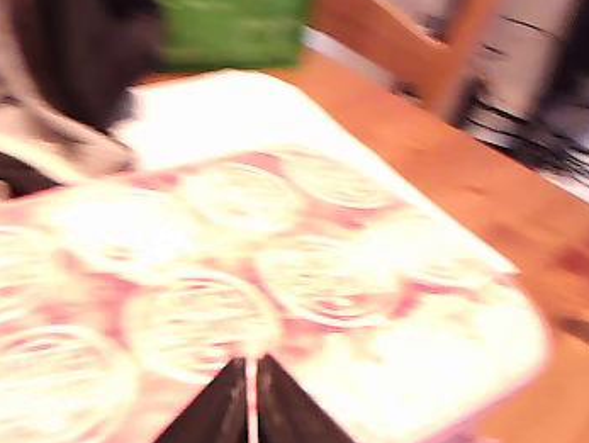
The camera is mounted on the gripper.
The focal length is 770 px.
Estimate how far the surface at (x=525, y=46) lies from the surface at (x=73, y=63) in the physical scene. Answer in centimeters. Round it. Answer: 109 cm
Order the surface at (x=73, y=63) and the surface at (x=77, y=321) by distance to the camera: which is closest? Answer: the surface at (x=77, y=321)
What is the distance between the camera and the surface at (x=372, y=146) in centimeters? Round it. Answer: 63 cm
